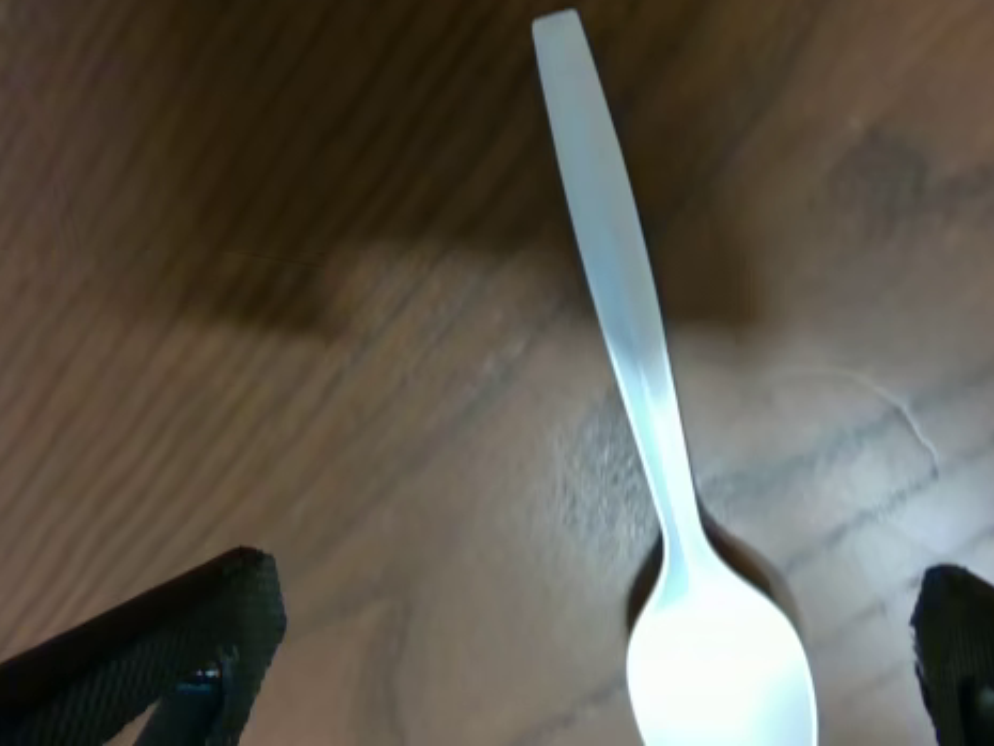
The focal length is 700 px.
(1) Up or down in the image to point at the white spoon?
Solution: Down
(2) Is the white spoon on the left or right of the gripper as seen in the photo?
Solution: Right
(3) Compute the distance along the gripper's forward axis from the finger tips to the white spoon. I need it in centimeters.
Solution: 3.8 cm
